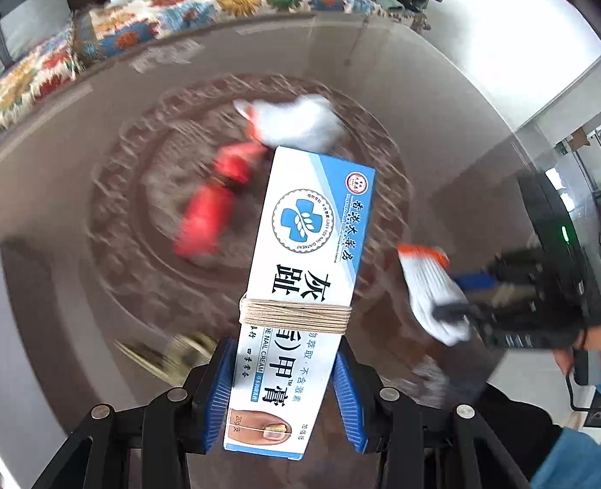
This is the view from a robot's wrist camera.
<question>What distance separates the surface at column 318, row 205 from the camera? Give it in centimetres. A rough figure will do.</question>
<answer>10 centimetres</answer>
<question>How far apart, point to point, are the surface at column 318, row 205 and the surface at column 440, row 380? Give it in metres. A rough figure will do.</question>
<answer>0.26 metres</answer>
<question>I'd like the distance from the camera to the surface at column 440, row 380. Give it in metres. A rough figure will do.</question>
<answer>0.24 metres</answer>
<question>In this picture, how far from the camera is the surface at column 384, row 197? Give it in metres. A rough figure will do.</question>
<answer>0.29 metres</answer>
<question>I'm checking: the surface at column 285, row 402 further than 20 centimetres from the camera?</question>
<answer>no</answer>
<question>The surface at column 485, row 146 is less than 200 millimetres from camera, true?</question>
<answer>no</answer>
